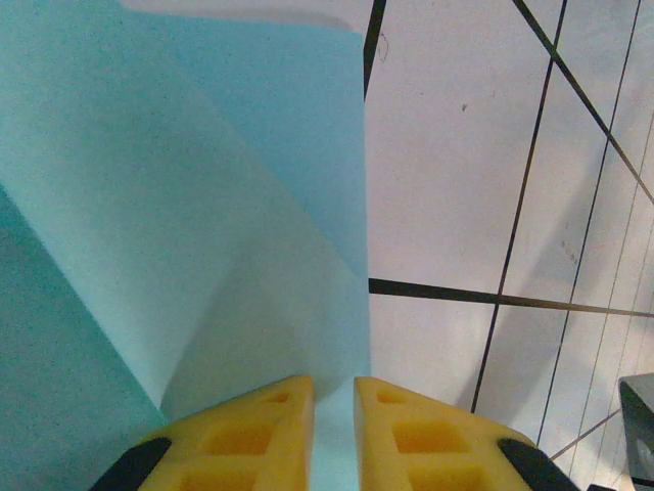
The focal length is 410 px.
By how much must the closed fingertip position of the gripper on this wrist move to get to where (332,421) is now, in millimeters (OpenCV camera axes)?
(0, 10, 8)

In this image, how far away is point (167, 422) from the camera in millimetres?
72

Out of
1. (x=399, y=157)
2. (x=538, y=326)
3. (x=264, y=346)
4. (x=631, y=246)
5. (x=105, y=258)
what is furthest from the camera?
(x=631, y=246)

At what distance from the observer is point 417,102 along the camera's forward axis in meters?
0.106

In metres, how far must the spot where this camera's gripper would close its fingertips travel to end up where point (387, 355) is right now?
0.028

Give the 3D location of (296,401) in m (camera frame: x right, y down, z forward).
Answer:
(-0.005, 0.029, 0.077)

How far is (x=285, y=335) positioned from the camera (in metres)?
0.087

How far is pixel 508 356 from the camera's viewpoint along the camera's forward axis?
0.589 feet

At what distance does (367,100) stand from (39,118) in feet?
0.213

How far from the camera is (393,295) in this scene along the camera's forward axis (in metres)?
0.113

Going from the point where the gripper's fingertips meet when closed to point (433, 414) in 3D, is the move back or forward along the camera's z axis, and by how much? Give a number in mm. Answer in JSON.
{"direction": "back", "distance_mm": 22}

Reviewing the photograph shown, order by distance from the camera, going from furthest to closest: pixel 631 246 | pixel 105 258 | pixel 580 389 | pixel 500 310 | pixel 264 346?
pixel 631 246 → pixel 580 389 → pixel 500 310 → pixel 264 346 → pixel 105 258

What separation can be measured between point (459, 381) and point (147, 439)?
11.8 cm

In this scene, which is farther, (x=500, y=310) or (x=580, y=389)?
(x=580, y=389)

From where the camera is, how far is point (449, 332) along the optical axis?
5.45 inches

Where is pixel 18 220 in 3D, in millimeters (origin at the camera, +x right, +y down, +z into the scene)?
(-41, -4, 53)

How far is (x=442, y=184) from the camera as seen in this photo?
0.396 feet

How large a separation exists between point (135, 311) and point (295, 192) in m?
0.037

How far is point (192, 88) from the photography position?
2.58 inches

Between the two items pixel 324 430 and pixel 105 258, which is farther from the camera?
pixel 324 430

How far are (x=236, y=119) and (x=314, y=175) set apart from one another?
0.068 ft

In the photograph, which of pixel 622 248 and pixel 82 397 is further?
pixel 622 248

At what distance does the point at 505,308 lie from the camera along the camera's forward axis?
0.551 feet

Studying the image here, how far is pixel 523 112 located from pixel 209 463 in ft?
0.500

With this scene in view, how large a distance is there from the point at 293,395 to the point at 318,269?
0.027 metres

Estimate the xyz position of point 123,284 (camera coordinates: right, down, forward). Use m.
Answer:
(-0.032, 0.006, 0.063)

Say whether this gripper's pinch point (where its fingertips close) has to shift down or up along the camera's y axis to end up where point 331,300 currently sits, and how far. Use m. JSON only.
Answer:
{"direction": "up", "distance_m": 0.022}
